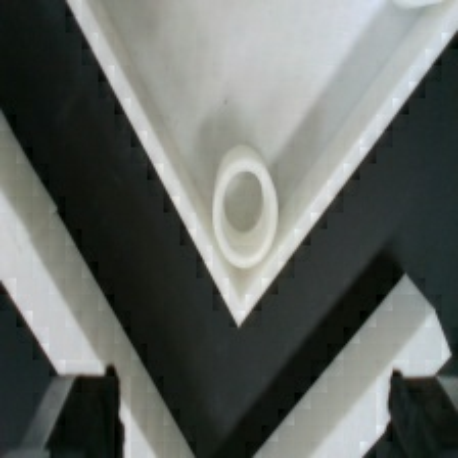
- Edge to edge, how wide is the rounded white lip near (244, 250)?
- ~3.7 cm
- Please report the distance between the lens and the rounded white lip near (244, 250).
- ~19.6 cm
